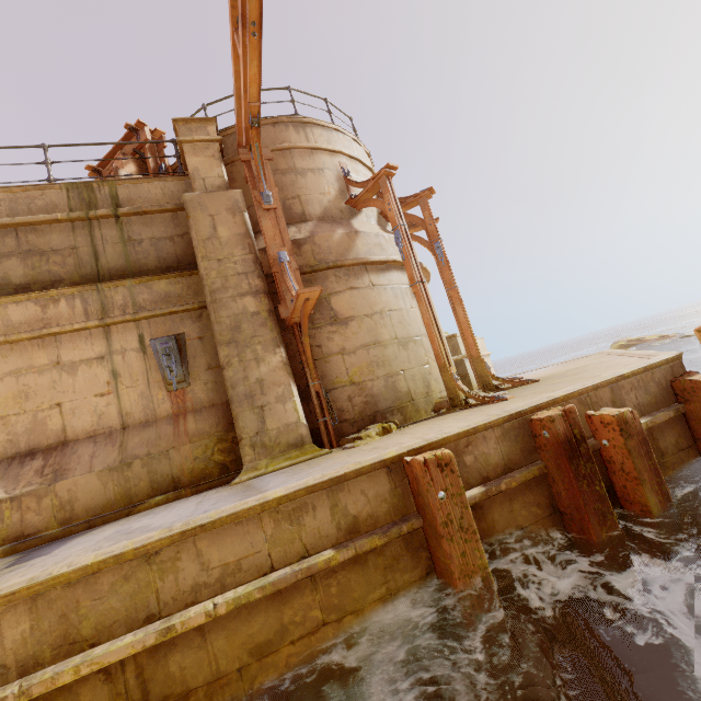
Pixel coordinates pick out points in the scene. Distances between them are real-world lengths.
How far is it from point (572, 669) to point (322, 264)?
21.0 ft

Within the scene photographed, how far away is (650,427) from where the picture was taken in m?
4.87

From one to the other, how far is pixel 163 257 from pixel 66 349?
2.24 m

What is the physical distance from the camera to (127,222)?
6.55m

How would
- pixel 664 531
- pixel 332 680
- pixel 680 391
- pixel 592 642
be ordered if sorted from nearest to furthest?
pixel 332 680
pixel 592 642
pixel 664 531
pixel 680 391

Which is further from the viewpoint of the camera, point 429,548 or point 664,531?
point 664,531

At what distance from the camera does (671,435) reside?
16.2 feet

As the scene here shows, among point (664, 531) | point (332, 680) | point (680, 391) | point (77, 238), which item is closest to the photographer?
point (332, 680)

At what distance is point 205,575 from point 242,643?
0.68m

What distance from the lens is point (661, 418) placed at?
4.79m

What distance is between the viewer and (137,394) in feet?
19.1

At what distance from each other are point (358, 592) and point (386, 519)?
708 millimetres

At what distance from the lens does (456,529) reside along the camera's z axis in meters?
3.38

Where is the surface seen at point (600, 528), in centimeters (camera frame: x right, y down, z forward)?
(272, 194, 381)

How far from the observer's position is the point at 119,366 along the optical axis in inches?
230

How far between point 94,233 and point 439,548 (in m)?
7.44

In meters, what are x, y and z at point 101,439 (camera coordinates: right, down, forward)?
(-3.90, 1.40, 5.48)

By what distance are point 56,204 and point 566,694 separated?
9.80 metres

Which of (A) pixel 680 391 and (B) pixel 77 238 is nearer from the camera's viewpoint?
(A) pixel 680 391

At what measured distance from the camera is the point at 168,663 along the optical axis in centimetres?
295

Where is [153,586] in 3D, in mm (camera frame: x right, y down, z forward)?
(-1704, 2045, 3037)

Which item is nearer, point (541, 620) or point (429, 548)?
point (429, 548)

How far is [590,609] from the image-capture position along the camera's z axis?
4059 millimetres
